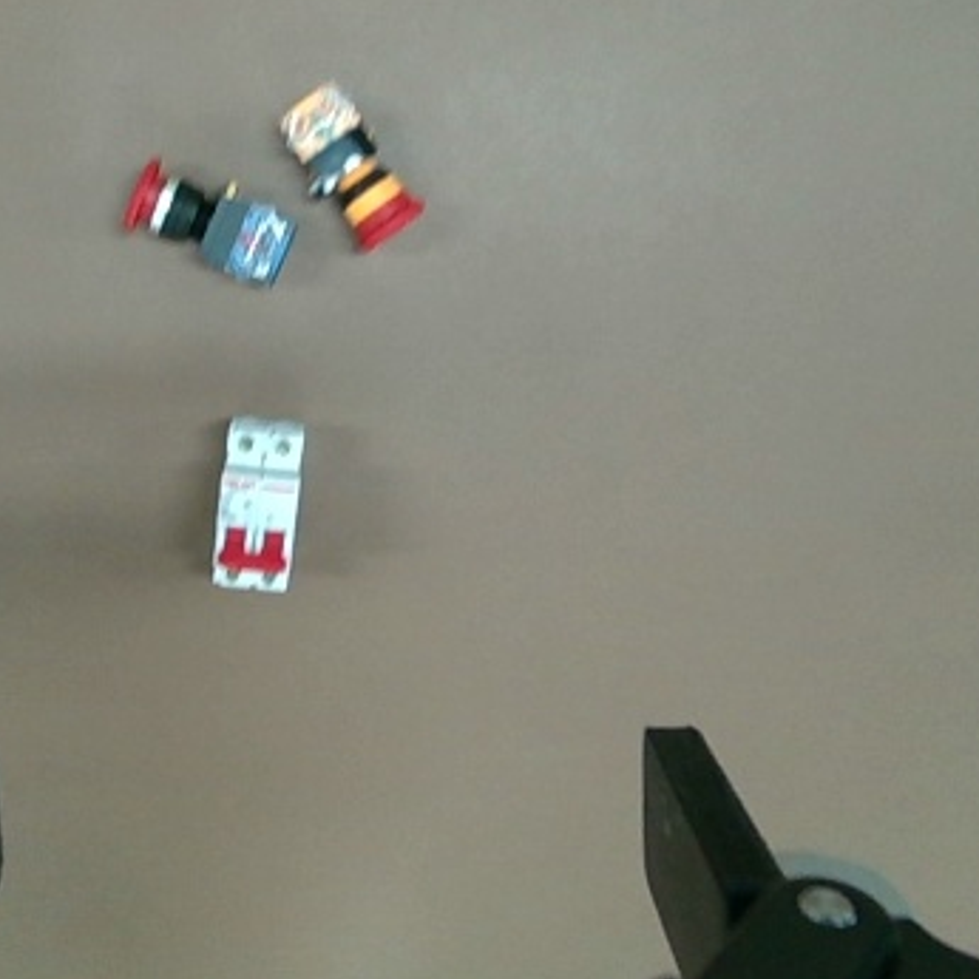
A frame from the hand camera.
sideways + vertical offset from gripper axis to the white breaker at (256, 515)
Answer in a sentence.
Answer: The in-plane displacement from the gripper axis to the white breaker at (256, 515) amounts to 0.048 m left and 0.054 m down.
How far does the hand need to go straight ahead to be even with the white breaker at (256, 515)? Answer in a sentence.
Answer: The white breaker at (256, 515) lies ahead of the gripper tips, along the gripper axis, by 0.333 m.
